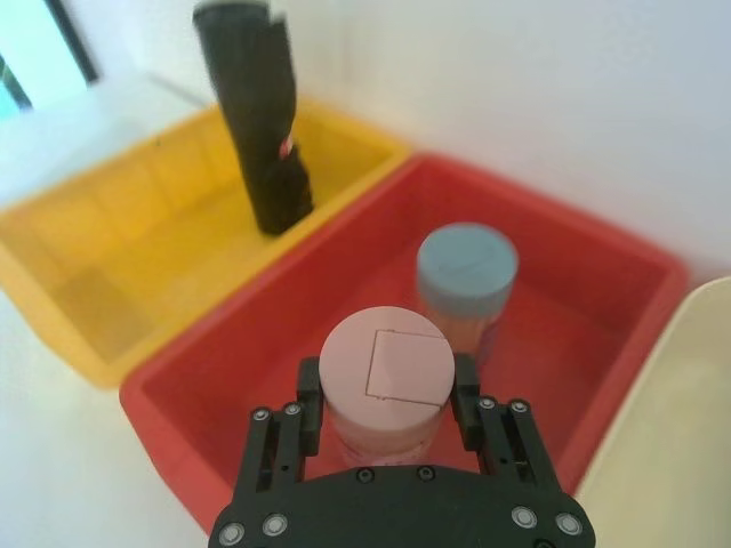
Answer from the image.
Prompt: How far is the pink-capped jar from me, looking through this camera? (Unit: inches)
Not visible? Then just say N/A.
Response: Depth: 6.2 inches.

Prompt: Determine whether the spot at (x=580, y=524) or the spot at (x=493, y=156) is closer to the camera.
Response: The nearer one is the spot at (x=580, y=524).

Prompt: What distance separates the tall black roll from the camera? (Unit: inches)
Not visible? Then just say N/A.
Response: It's 10.9 inches away.

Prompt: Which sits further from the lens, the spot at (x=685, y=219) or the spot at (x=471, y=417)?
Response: The spot at (x=685, y=219), I'd say.

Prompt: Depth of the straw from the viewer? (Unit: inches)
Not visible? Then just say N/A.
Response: N/A

